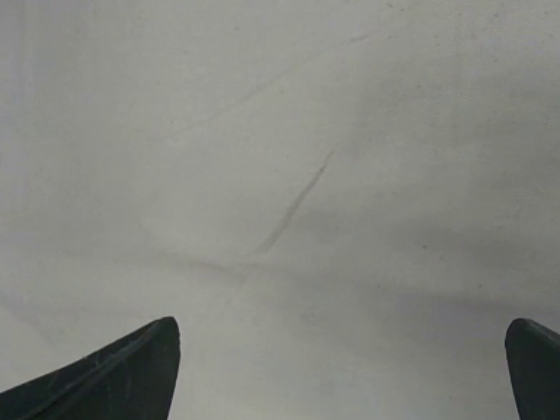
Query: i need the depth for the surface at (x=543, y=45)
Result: 14.9cm.
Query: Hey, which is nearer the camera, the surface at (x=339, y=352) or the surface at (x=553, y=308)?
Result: The nearer one is the surface at (x=553, y=308).
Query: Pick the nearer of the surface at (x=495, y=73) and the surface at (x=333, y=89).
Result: The surface at (x=495, y=73) sits closer.
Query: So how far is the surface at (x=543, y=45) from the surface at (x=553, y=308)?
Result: I get 7.5cm.
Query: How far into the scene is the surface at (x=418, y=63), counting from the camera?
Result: Roughly 16.9cm.
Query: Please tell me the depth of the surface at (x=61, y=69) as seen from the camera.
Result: Estimated at 25.4cm.
